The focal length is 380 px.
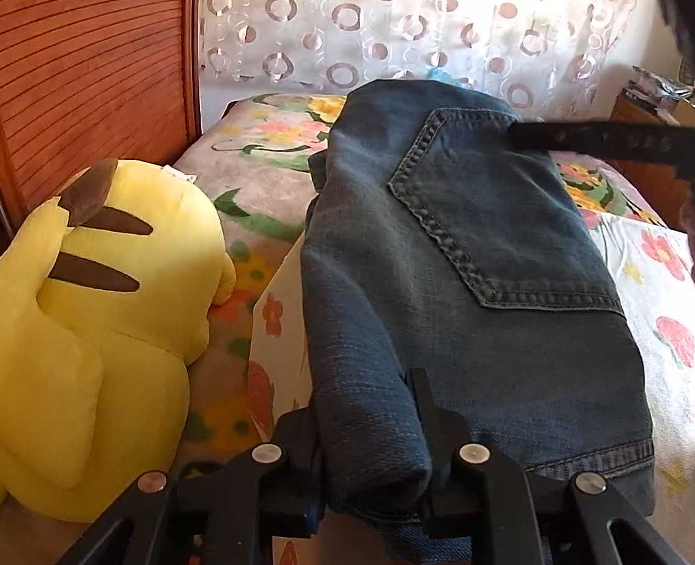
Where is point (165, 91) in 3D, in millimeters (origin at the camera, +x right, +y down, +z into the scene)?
(-439, -452, 759)

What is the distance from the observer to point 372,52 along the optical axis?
1582 millimetres

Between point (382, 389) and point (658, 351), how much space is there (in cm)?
21.3

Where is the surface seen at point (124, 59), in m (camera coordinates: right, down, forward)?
(-0.435, -0.427, 0.551)

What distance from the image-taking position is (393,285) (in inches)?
4.95

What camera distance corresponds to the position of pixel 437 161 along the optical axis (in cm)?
18.2

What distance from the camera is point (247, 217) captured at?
22.53 inches

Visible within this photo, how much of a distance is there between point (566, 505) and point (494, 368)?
0.196ft

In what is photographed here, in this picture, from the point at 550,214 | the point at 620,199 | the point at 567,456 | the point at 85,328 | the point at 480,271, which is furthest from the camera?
the point at 620,199

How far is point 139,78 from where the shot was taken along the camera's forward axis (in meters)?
0.629

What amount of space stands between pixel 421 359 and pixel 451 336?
0.014 m

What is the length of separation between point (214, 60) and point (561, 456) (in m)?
2.016

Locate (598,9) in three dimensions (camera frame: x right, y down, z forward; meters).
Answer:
(1.211, -1.381, 1.228)

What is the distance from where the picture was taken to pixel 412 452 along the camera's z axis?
0.074 meters

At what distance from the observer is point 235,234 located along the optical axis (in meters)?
0.542

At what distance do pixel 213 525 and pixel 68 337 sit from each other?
0.257 meters

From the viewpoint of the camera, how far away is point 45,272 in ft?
0.820

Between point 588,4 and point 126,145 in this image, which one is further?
point 588,4

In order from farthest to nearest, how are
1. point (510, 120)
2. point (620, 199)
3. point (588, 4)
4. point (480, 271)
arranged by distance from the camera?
point (588, 4)
point (620, 199)
point (510, 120)
point (480, 271)

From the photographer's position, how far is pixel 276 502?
68 millimetres

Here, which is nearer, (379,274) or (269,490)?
(269,490)

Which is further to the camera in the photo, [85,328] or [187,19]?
[187,19]
